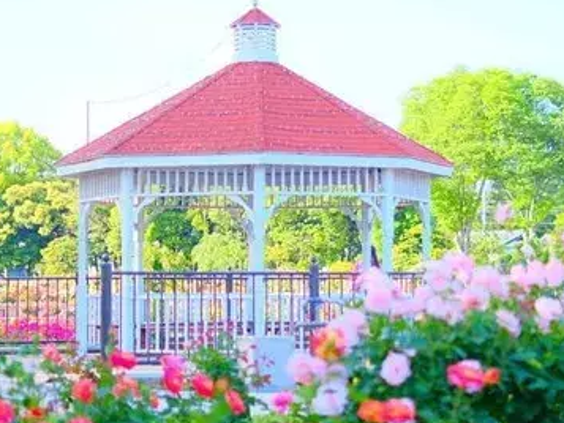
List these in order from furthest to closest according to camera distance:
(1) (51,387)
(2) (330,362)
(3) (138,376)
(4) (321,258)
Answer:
(4) (321,258) > (3) (138,376) > (1) (51,387) > (2) (330,362)

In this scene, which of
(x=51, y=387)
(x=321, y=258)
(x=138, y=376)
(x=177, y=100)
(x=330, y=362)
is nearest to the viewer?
(x=330, y=362)

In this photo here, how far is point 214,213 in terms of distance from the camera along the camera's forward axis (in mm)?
45263

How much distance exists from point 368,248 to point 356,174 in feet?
4.86

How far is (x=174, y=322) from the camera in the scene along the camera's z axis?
17.2m

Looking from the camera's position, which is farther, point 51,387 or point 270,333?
point 270,333

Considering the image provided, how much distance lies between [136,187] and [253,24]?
3.02 metres

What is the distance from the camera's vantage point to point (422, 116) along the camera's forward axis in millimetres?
55953

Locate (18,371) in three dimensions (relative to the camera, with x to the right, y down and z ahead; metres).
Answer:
(-1.33, 0.81, 7.12)

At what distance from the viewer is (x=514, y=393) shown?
576 centimetres

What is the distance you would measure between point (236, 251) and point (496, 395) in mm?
33936

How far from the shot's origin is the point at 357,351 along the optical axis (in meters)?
5.72

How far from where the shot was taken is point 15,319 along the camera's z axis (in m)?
22.3

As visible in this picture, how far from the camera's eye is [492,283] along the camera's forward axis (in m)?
5.78

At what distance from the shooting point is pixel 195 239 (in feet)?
153

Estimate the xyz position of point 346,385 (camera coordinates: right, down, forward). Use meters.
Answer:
(0.25, 0.69, 5.49)

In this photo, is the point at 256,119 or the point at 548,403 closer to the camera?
the point at 548,403

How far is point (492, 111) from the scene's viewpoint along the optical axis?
179ft

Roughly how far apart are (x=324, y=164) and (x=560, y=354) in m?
11.6

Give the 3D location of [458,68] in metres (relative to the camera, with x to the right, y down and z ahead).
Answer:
(7.22, -5.83, 56.83)

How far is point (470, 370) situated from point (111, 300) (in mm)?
12469

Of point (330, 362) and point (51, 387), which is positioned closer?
point (330, 362)

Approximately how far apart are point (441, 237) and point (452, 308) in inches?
1862
